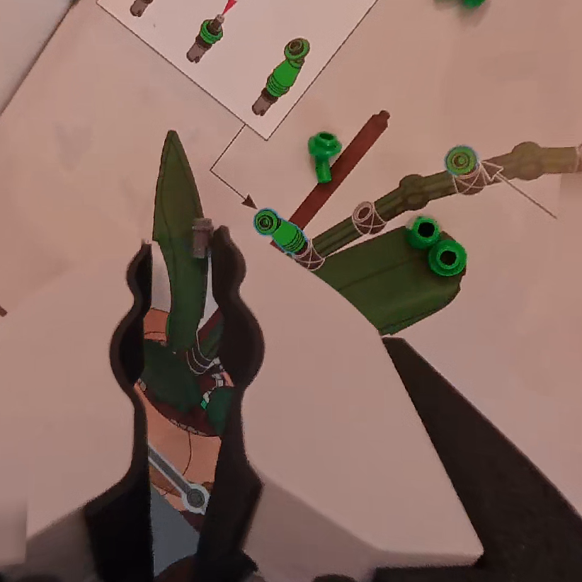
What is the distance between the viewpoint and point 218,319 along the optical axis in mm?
149

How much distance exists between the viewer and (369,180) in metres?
0.142

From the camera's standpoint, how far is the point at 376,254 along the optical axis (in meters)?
0.143

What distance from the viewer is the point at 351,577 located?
0.212 feet

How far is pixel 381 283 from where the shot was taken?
0.143 meters

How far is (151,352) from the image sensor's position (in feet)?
0.501
